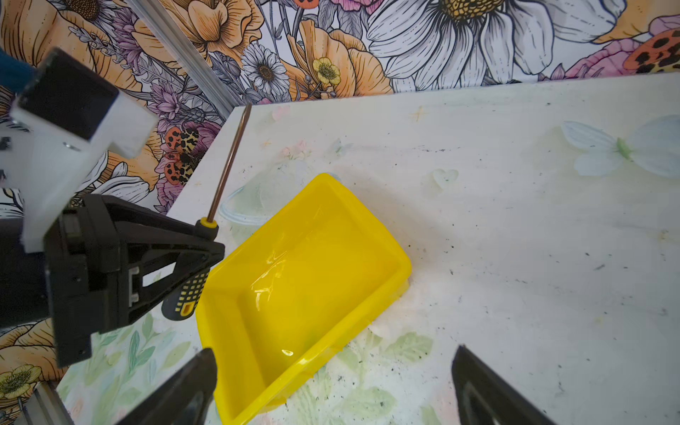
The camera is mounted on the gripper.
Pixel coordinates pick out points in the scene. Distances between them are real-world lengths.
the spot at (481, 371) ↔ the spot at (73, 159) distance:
0.208 m
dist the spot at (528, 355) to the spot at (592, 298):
0.081 m
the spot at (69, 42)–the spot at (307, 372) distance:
0.696 m
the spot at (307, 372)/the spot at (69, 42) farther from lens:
The spot at (69, 42)
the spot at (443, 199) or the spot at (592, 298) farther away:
The spot at (443, 199)
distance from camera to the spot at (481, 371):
0.077 m
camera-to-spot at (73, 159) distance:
0.127 m
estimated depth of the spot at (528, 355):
0.230 m
